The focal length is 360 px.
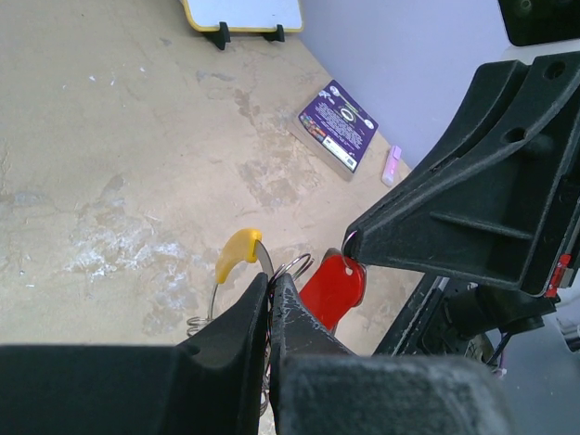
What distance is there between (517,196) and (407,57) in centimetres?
64.8

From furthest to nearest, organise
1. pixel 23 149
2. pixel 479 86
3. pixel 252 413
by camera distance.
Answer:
pixel 23 149
pixel 479 86
pixel 252 413

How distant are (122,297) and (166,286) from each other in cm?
4.0

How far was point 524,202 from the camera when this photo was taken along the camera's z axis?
0.504ft

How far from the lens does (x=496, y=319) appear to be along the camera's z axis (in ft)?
1.529

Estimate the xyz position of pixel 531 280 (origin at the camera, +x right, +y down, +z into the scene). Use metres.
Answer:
(0.104, 0.027, 0.153)

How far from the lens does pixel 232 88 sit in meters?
0.562

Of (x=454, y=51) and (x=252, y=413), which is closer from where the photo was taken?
(x=252, y=413)

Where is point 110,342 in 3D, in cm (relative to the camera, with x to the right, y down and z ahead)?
(-14.9, 10.4, 29.9)

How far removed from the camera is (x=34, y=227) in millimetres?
313

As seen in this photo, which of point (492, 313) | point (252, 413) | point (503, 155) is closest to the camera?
point (252, 413)

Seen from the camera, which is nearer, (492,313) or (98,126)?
(98,126)

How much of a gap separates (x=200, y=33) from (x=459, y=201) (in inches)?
22.51

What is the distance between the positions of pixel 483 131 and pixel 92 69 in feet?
1.475

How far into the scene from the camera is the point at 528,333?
2.105ft

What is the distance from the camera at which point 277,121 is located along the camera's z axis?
579mm

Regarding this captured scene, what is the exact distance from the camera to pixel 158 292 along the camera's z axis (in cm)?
34.1

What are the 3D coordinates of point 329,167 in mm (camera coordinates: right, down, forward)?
(65, -82, 591)

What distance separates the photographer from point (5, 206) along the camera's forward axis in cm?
30.9

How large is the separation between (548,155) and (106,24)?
545 millimetres

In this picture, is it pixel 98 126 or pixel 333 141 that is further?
pixel 333 141

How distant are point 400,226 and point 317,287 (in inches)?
1.68

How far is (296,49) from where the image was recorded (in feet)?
2.437
